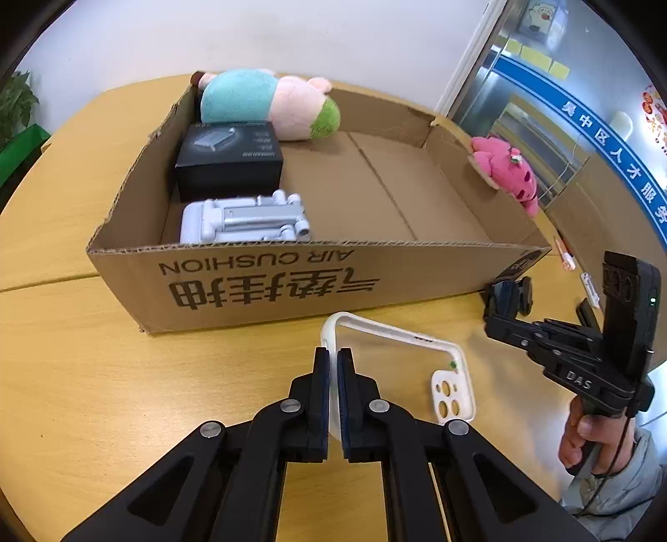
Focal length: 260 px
In this photo, of the pink plush at x=505, y=171 and the open cardboard box at x=271, y=284, the one closer to the camera is the open cardboard box.
Looking at pixel x=412, y=114 and the white folding stand at x=246, y=217, the one further back is pixel x=412, y=114.
Between pixel x=252, y=376 and pixel x=137, y=137, the distance is 40.5cm.
The image puts pixel x=259, y=122 at a depth of 25.1cm.
The estimated depth of the black carton at x=229, y=154 from the camera is 20.1cm.
